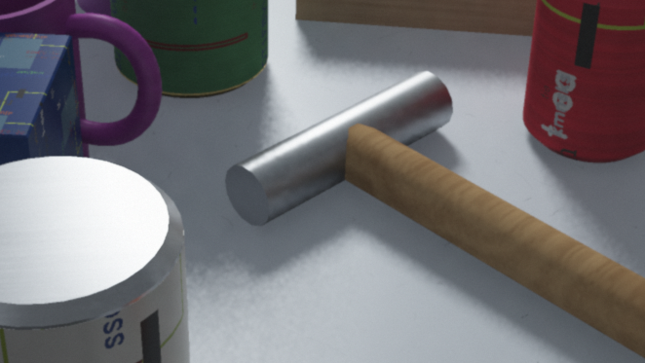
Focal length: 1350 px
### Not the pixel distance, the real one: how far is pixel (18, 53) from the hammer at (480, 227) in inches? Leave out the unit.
7.3

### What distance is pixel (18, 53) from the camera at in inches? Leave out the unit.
19.4

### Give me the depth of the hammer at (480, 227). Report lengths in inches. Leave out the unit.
20.2

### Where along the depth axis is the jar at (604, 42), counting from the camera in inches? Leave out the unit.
21.6

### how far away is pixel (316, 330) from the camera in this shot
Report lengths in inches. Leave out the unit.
19.5

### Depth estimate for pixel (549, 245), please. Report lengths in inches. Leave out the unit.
19.6

